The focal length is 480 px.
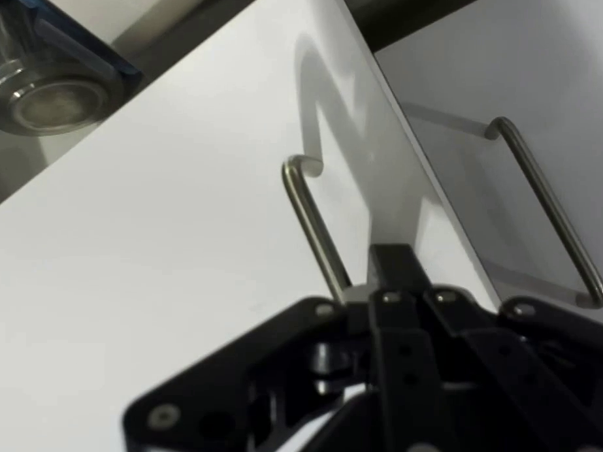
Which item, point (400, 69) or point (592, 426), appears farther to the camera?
point (400, 69)

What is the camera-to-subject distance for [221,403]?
0.089m

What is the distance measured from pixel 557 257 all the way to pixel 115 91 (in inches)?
21.39

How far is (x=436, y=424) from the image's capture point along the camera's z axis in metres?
0.075

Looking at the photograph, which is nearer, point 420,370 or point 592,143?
point 420,370

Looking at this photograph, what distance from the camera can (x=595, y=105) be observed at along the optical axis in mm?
255

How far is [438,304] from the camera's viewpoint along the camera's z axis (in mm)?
124

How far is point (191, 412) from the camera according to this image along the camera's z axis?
86 mm

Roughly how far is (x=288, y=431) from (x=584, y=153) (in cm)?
22.6

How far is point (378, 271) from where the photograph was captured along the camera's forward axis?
14.7 cm

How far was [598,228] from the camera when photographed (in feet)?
0.816

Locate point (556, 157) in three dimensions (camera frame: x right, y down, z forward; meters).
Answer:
(0.137, -0.037, 0.257)

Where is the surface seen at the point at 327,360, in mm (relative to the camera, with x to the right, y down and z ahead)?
(7, 34, 120)

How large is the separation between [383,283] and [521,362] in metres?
0.049

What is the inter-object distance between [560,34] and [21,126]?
58.7 cm

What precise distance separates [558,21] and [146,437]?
29.0cm

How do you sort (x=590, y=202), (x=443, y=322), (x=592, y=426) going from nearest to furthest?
(x=592, y=426), (x=443, y=322), (x=590, y=202)

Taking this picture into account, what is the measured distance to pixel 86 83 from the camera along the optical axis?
0.567 metres

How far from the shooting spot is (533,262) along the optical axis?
256 mm

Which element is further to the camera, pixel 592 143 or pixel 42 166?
pixel 42 166

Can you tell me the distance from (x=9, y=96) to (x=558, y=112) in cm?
54.8

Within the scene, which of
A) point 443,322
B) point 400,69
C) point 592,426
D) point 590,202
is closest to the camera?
point 592,426

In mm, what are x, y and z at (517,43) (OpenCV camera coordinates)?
(121, -102, 269)
